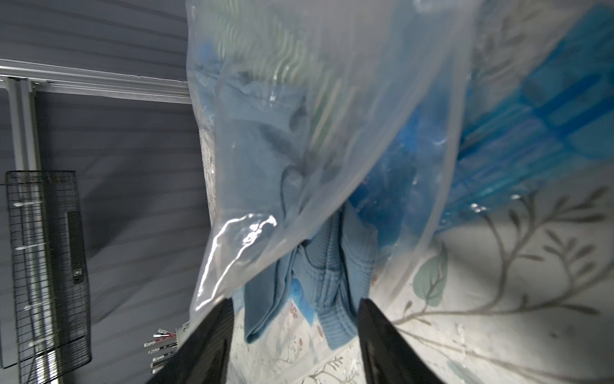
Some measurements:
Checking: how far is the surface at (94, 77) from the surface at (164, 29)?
Roughly 26 cm.

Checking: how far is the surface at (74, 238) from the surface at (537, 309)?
Roughly 65 cm.

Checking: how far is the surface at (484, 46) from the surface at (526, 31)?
Roughly 1 cm.

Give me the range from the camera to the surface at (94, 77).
It's roughly 55 cm from the lens.

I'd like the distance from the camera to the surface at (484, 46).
Close to 8 cm.

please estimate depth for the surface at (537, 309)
8 cm or so.

